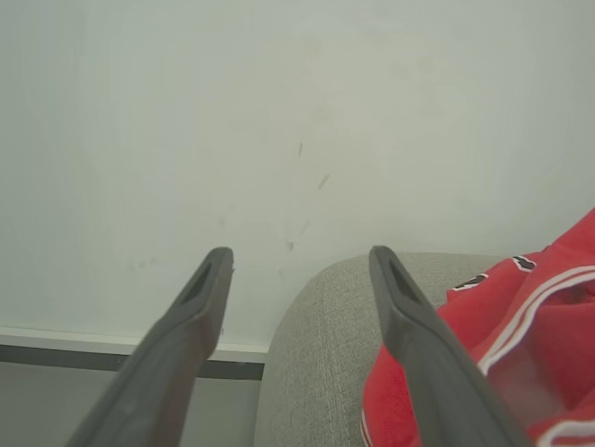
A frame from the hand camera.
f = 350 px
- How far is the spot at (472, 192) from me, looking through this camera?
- 41 centimetres
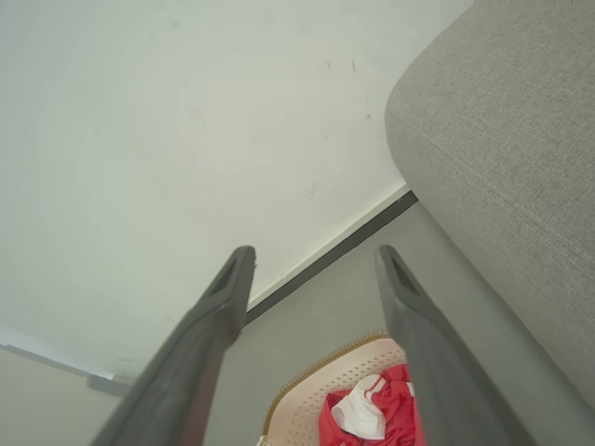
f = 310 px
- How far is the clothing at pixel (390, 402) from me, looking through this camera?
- 39 centimetres
